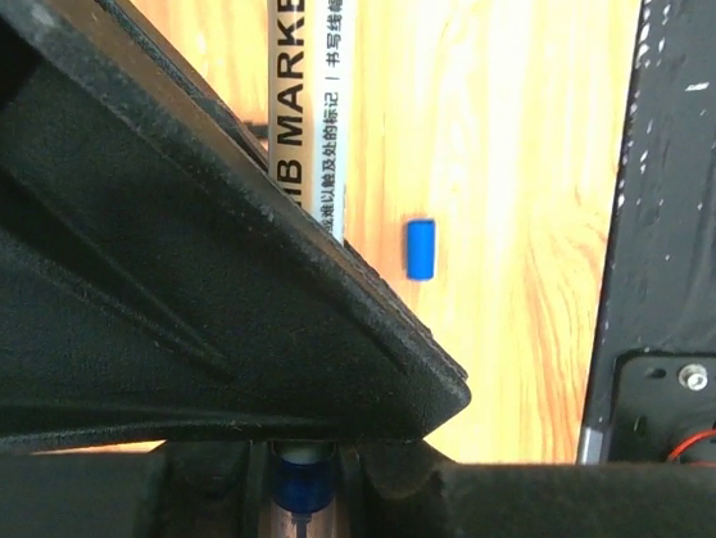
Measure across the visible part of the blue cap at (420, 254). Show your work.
True size ≈ 3.3 cm
Endpoints: (420, 218), (420, 280)
Size in the image = 280 − 218 = 62 px
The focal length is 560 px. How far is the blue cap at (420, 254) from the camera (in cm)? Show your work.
Distance from the camera = focal length × true size ÷ size in the image = 560 × 3.3 ÷ 62 = 29.8 cm
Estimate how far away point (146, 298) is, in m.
0.074
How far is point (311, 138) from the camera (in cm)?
8.0
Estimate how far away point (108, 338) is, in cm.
7.7
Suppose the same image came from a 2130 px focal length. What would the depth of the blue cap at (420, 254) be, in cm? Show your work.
Distance from the camera = focal length × true size ÷ size in the image = 2130 × 3.3 ÷ 62 = 113.4 cm
